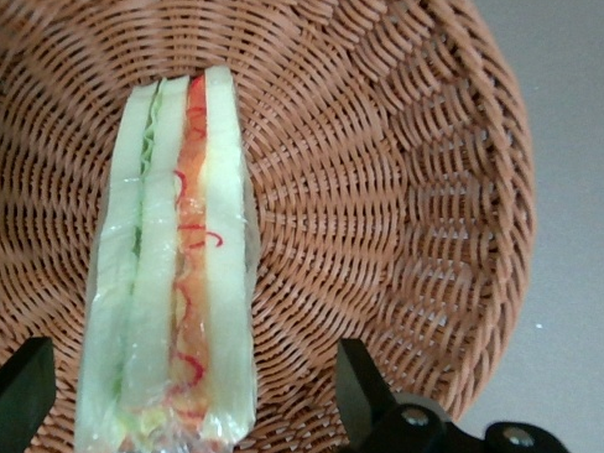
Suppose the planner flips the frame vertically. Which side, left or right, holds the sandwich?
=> Left
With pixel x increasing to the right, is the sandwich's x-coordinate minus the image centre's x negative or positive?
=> Negative
